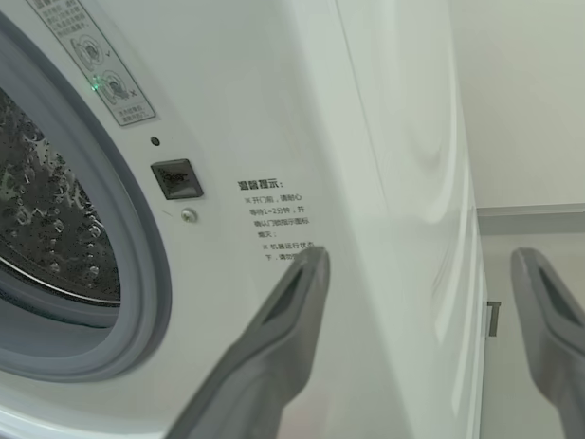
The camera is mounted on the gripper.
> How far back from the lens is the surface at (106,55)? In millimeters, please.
Roughly 241 mm.
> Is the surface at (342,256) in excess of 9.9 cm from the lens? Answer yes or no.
Yes.
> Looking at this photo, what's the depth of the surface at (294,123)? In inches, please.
Roughly 8 in.
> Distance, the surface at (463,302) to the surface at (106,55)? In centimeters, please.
Roughly 40 cm.
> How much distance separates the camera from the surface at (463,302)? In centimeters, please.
Roughly 49 cm.
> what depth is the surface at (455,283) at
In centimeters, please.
Roughly 45 cm.
